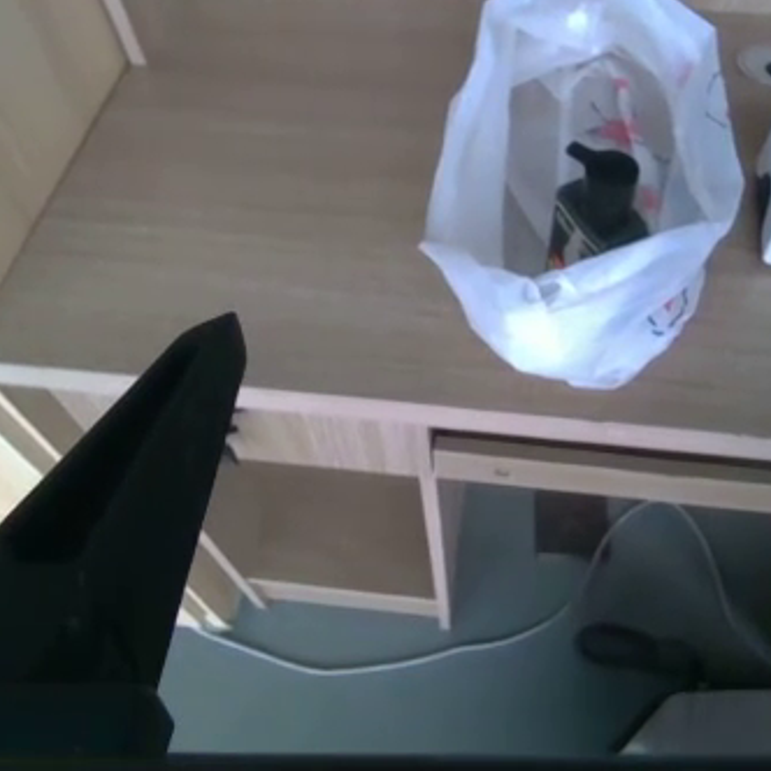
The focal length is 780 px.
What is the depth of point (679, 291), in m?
0.464
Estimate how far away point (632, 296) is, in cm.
43.5
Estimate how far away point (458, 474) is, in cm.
61.5
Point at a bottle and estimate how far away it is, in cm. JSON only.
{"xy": [597, 224], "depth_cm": 45.0}
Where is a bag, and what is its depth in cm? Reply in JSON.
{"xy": [593, 73], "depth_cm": 65.5}
